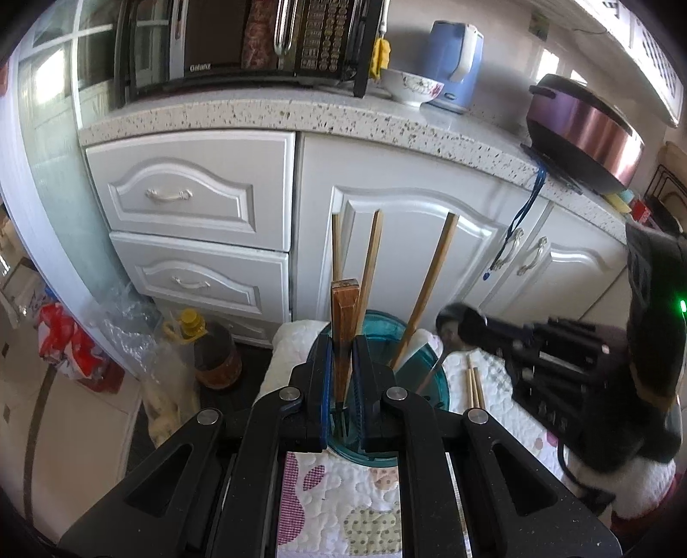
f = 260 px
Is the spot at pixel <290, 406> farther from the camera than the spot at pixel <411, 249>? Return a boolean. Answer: False
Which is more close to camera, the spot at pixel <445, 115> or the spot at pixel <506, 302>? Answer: The spot at pixel <445, 115>
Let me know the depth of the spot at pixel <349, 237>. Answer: About 0.467 m
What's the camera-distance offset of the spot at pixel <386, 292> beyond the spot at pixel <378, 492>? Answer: About 0.341 m
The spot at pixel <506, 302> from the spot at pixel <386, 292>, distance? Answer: About 0.312 m
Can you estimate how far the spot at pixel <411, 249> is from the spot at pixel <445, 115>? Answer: About 0.287 m
